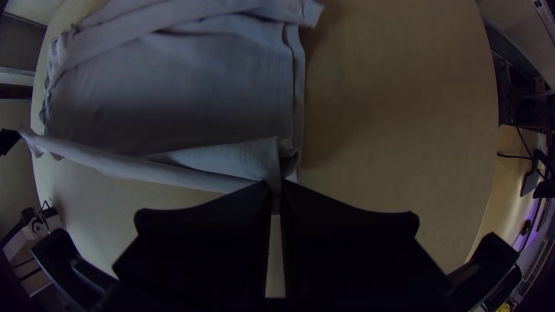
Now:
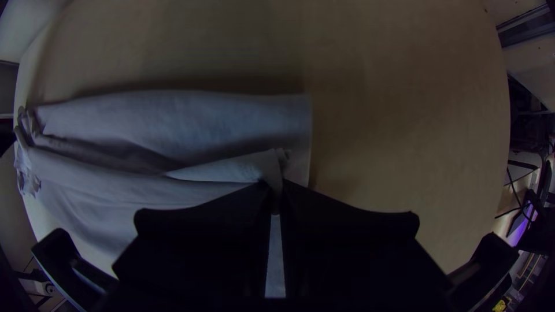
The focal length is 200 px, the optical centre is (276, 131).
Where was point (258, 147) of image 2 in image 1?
moved
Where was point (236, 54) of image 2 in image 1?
out of view
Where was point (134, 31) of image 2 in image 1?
out of view
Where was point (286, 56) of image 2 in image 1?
out of view
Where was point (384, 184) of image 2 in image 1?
[367, 8]
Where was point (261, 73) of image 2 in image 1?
out of view
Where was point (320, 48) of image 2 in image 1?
out of view
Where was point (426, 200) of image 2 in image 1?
[409, 32]
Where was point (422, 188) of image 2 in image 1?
[401, 20]
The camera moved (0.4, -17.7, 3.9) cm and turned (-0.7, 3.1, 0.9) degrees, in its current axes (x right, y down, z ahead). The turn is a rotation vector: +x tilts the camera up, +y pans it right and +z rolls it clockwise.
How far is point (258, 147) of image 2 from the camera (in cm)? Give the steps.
In image 1: it moved, so can't triangulate
Depth by eye ≈ 10.9 cm
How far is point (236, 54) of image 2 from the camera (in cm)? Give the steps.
In image 1: out of view, so can't triangulate
Depth by eye ≈ 13.1 cm
